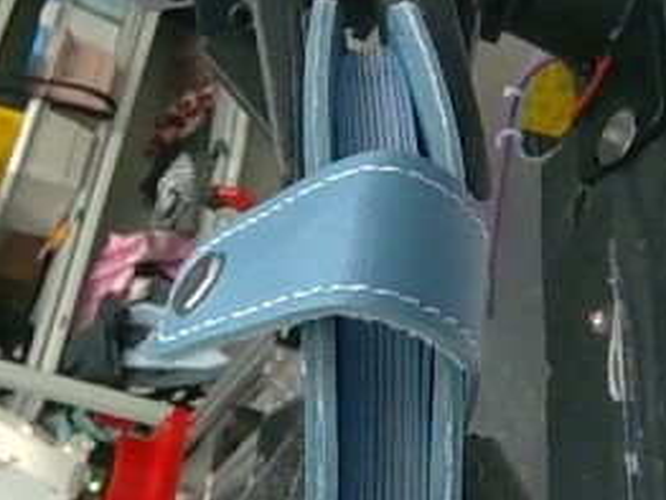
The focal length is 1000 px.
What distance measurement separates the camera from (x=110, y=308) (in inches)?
87.23

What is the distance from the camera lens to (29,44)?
2616 millimetres

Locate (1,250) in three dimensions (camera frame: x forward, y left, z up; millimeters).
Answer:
(2476, 782, -4)

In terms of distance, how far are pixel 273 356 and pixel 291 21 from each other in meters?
0.793

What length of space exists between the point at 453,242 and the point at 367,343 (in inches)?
0.61

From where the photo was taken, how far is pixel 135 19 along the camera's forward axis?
109.19 inches

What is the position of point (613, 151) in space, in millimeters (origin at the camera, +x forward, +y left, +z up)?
(517, -148, 52)

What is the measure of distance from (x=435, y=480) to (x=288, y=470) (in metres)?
0.024

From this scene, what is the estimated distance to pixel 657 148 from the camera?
19.29 inches

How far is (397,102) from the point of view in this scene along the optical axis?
5.41 inches

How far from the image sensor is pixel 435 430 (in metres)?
0.112

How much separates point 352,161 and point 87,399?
2043 millimetres

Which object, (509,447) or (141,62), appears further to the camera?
(141,62)

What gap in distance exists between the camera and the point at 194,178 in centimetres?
264.7

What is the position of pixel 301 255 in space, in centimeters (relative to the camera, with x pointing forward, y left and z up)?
(11.5, 0.3, -0.1)

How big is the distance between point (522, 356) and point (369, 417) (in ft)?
1.471

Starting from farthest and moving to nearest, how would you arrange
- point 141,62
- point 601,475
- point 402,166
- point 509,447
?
point 141,62 > point 509,447 > point 601,475 > point 402,166

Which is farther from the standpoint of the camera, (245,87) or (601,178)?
(601,178)

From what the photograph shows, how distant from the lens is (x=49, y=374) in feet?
6.914

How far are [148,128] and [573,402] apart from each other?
105.86 inches

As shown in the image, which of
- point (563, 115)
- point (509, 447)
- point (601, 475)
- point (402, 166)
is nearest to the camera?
point (402, 166)

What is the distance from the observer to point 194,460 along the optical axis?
43.47 inches
